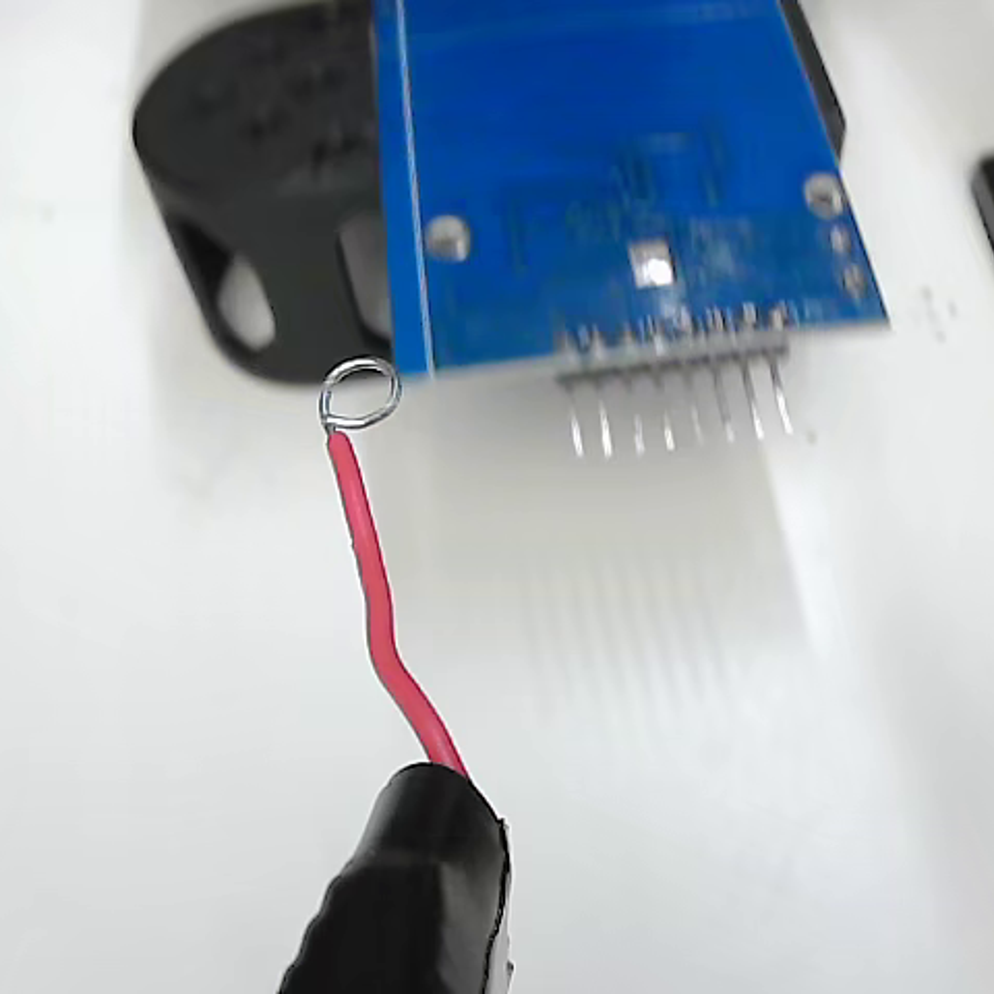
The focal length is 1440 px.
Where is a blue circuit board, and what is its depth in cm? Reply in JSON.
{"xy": [622, 154], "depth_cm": 27.4}
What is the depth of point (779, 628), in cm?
30.3
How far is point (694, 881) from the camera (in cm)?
27.4
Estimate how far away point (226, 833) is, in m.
0.279
